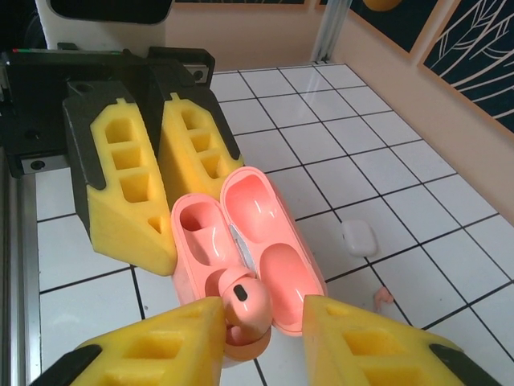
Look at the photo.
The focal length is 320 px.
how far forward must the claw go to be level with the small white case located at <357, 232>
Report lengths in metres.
0.317 m
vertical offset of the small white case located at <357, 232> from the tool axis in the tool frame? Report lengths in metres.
0.178 m down
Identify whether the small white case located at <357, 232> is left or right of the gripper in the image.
right
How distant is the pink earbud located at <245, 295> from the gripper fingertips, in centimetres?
0.8 cm
